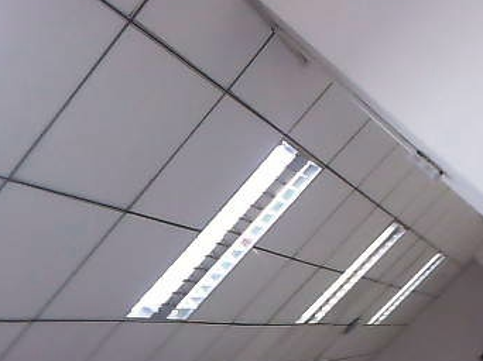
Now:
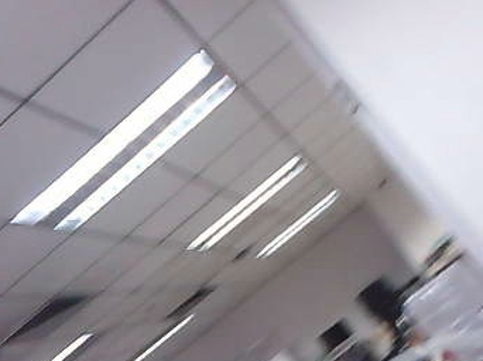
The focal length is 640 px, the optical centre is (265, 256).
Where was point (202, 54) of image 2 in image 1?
[284, 144]
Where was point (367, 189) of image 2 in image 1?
[474, 247]
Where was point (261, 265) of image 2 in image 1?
[373, 335]
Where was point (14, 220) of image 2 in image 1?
[128, 317]
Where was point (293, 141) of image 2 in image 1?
[385, 212]
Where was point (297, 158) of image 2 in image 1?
[392, 227]
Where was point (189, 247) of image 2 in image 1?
[297, 325]
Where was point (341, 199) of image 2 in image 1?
[447, 260]
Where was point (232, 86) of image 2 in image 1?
[316, 169]
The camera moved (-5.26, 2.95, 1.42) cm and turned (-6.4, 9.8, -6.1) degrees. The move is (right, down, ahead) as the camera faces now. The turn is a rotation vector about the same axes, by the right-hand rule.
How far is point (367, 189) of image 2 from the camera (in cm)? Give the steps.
Match in image 1: (474, 247)
Lens distortion: small
Corrected for the turn = (474, 247) rotated by (6.4, -9.8, 6.1) degrees = (363, 193)
Disparity in x = 363 - 367 = -4 px, too small to triangulate
Estimated depth ≈ 639.4 cm
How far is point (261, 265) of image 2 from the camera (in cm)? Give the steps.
Match in image 1: (373, 335)
Lens distortion: small
Corrected for the turn = (373, 335) rotated by (6.4, -9.8, 6.1) degrees = (257, 268)
Disparity in x = 257 - 261 = -4 px, too small to triangulate
Estimated depth ≈ 644.4 cm
